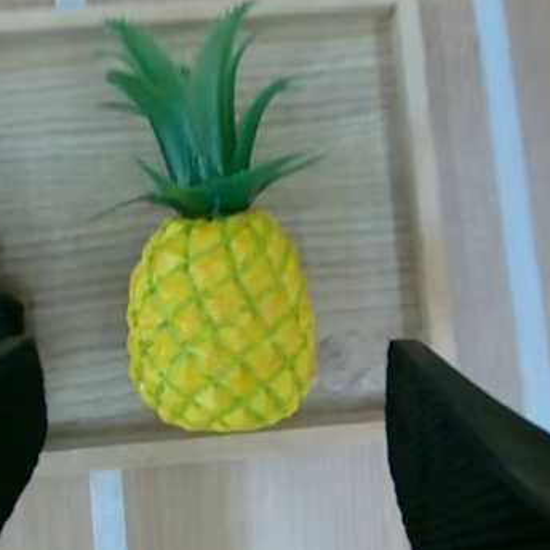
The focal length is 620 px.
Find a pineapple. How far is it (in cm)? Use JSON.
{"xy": [223, 360], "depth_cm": 17.3}
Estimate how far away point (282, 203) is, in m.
0.234
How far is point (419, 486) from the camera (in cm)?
9.3
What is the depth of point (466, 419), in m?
0.080
